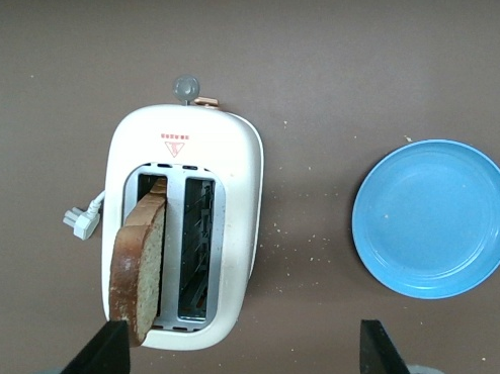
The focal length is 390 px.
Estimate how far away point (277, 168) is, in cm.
49.3
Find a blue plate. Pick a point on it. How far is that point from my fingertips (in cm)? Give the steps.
Where the fingertips would meet: at (246, 328), depth ≈ 16.4 cm
Blue plate: at (434, 215), depth ≈ 49.0 cm
Ahead = object depth − fingertip depth = 49.0 − 16.4 = 32.6 cm
Right of the fingertips ≈ 21.6 cm
Down from the fingertips ≈ -1.8 cm
Straight-line distance = √(ahead² + right² + down²) = √(32.6² + 21.6² + (-1.8)²) = 39.1 cm
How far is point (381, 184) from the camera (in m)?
0.482
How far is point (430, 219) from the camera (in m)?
0.491
